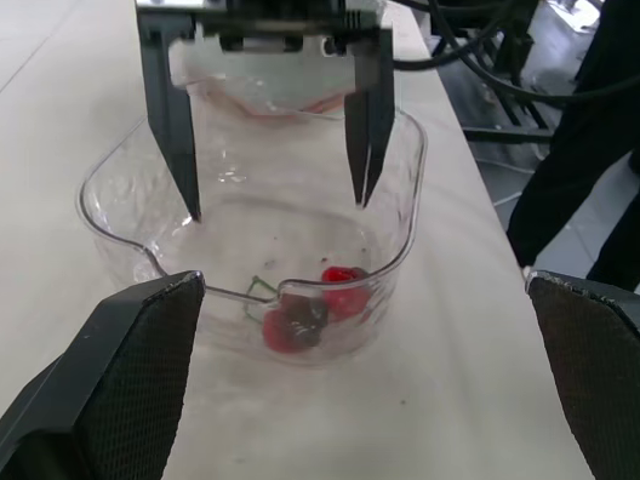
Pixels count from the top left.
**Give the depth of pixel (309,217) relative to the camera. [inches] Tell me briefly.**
12.5 inches or so.

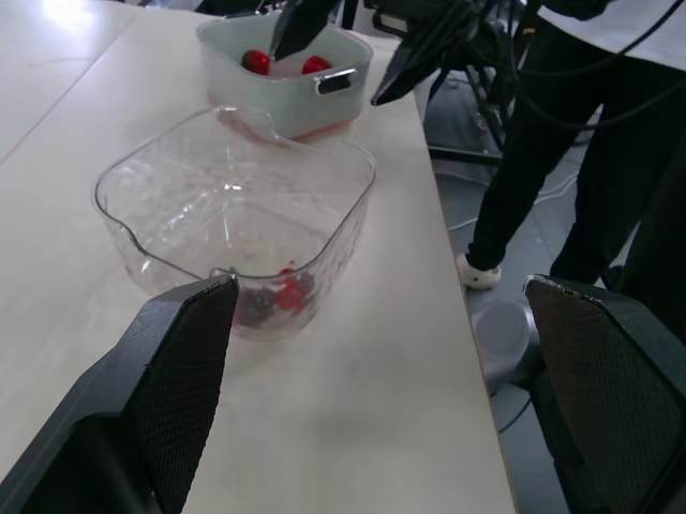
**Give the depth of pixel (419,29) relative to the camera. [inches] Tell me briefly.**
10.8 inches or so.

